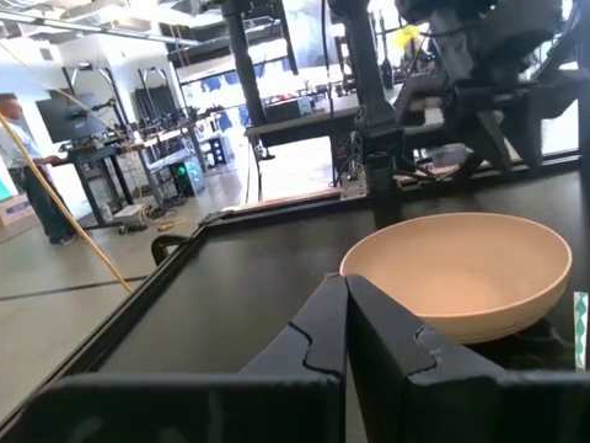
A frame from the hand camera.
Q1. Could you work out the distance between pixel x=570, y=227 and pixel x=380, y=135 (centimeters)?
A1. 33 centimetres

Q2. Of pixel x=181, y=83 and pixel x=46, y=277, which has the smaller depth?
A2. pixel x=46, y=277

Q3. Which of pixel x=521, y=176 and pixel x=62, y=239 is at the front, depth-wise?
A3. pixel x=521, y=176

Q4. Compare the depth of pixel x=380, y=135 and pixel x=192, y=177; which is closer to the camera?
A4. pixel x=380, y=135

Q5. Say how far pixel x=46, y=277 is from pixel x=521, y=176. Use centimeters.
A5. 438 centimetres

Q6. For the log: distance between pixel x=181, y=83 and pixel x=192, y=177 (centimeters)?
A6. 125 centimetres

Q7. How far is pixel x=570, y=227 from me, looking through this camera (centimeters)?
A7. 48 centimetres

